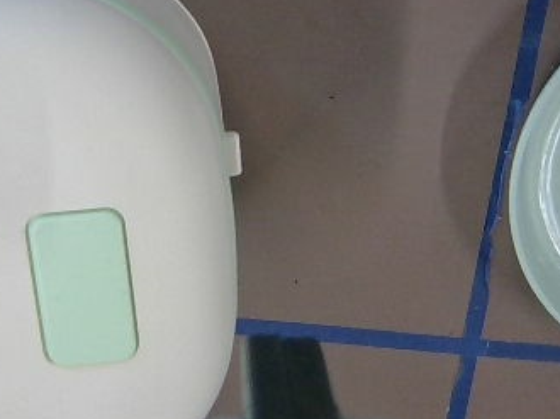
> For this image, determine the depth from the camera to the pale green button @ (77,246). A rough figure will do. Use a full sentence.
The estimated depth of the pale green button @ (77,246) from the camera is 21 centimetres.
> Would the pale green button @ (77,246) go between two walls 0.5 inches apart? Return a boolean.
False
